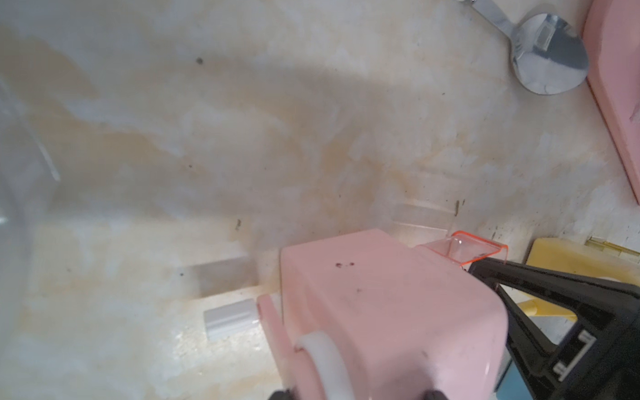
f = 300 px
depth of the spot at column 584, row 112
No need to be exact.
Roughly 0.22m.
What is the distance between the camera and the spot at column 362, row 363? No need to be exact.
Roughly 0.08m.
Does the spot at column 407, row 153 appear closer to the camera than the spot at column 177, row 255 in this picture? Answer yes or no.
No.
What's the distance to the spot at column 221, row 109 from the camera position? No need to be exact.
Roughly 0.11m.
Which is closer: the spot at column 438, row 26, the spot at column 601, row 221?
The spot at column 438, row 26.
